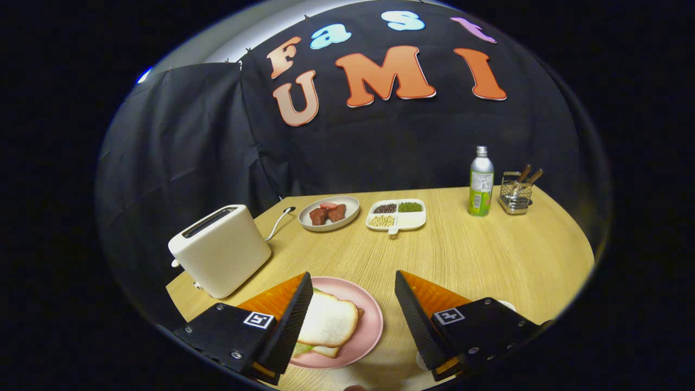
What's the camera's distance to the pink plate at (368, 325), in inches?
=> 7.3 inches.
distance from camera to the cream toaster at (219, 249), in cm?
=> 26.2 centimeters.
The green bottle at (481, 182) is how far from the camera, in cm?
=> 32.0 centimeters.
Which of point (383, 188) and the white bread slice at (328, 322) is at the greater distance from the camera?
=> Point (383, 188).
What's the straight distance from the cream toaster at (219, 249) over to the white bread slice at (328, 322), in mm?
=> 251 millimeters.
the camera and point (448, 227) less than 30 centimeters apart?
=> No.
